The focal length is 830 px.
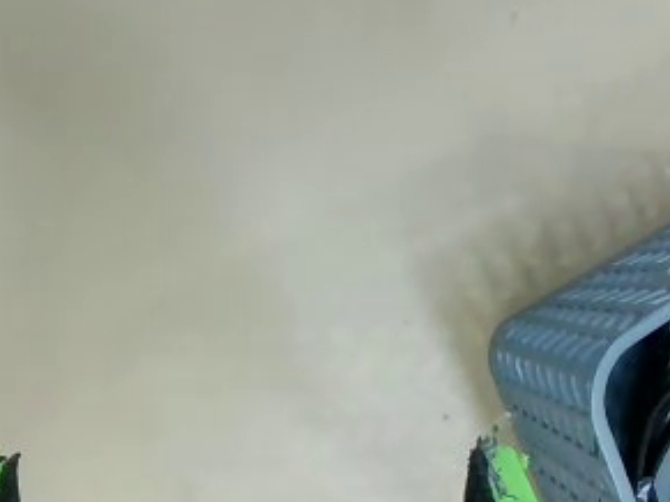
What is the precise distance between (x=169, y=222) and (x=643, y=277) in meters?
0.198

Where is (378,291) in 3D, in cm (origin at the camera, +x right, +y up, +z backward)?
(2.0, -1.8, -36.7)

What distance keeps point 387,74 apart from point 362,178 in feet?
0.158

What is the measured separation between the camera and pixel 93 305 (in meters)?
0.346

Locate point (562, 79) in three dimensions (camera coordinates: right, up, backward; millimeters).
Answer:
(109, 80, -379)

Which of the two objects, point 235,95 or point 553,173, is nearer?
point 235,95

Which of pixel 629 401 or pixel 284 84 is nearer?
pixel 284 84

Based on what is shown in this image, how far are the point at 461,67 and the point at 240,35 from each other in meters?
0.101

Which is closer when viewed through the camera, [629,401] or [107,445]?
[107,445]

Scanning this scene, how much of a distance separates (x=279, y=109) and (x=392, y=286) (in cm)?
9.2

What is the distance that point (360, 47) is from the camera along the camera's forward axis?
36.3 cm

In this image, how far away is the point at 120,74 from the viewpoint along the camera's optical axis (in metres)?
0.345

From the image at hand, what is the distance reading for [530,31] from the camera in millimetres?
376

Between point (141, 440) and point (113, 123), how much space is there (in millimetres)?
139

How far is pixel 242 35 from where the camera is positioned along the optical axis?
354 mm

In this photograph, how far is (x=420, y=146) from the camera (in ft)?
1.209

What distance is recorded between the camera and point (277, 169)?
0.358 metres

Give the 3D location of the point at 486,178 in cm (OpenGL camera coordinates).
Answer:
(7.0, 3.3, -37.4)

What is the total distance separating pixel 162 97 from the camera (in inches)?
13.72

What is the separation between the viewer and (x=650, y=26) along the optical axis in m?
0.387

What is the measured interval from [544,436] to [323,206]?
5.35 inches
